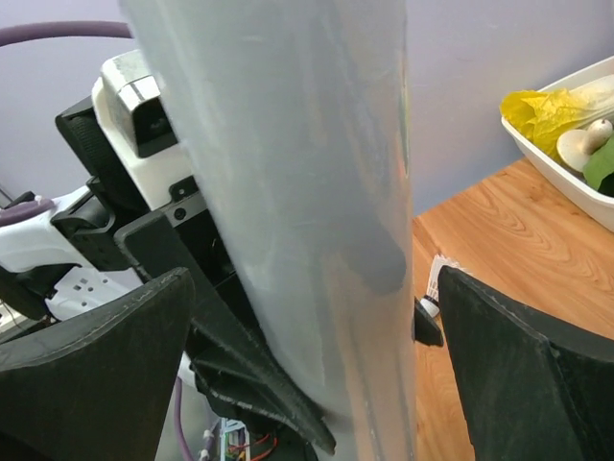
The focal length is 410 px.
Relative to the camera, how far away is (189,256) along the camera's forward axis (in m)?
0.17

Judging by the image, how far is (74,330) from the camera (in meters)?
0.09

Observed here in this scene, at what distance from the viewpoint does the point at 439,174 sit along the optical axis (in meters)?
0.75

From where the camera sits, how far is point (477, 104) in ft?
2.29

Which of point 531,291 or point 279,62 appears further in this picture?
point 531,291

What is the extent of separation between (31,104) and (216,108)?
0.66 m

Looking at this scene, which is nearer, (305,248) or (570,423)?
(570,423)

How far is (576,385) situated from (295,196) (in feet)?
0.22

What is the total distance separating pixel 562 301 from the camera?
46.5 centimetres

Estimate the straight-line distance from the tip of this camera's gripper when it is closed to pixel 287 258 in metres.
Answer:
0.04

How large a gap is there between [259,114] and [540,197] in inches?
25.01

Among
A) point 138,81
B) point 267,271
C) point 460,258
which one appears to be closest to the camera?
point 267,271

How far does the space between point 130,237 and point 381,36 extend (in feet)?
0.41

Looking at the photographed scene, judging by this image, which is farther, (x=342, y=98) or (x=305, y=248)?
(x=305, y=248)

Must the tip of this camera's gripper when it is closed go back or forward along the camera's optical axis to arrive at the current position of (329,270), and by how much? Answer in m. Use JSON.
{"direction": "back", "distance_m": 0.034}

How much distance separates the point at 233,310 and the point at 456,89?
24.41 inches

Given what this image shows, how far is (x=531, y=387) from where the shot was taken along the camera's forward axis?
0.270 ft

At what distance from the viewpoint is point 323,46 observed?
0.08 meters

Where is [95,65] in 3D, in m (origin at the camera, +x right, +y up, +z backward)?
(-0.301, 0.235, -0.588)

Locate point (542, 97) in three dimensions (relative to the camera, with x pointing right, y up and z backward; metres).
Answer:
(0.354, 0.200, -0.604)

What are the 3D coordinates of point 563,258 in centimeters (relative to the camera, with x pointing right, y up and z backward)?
(32.4, -3.6, -50.8)

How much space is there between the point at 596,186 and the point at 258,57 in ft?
1.73

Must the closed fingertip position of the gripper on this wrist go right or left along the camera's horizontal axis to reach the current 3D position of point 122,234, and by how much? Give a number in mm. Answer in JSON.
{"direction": "left", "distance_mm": 71}

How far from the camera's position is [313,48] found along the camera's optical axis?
0.08 meters

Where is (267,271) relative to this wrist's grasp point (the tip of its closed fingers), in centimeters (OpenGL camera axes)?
(-0.9, 0.5, 2.9)

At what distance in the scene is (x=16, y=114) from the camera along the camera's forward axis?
0.60 metres

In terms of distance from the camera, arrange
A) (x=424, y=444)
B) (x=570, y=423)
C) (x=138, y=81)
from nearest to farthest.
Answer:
1. (x=570, y=423)
2. (x=138, y=81)
3. (x=424, y=444)
